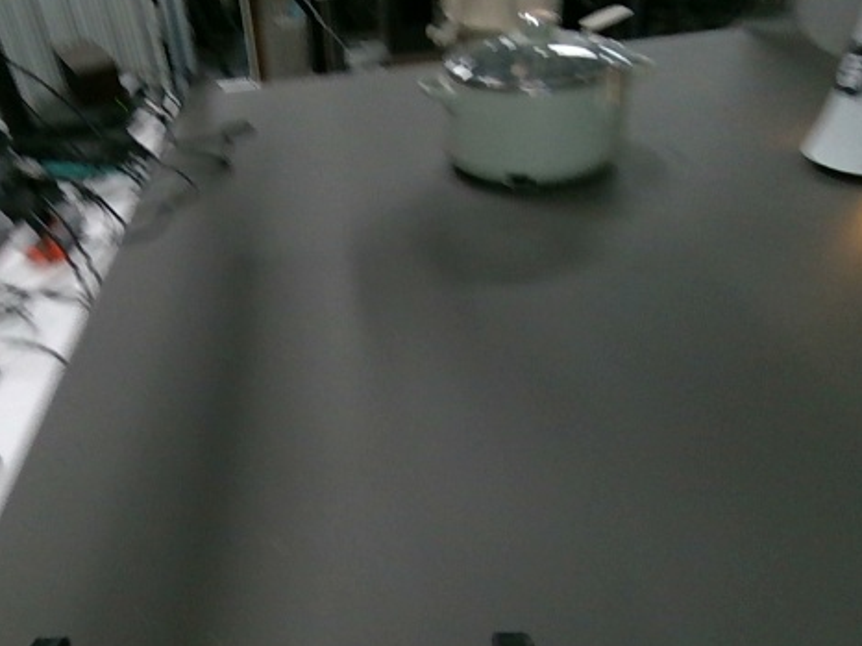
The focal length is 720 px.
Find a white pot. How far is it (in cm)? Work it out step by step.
Pixel: (535, 97)
Edges: (440, 74), (619, 134)
Apparent span = sqrt((619 - 440)^2 + (134 - 74)^2) = 189 px
Actual span: about 25.1 cm
Depth = focal length * actual span / apparent span = 720 * 25.1 / 189 = 95.6 cm
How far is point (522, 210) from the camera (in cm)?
92.8
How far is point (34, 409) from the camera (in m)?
0.728
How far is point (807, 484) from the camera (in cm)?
53.8
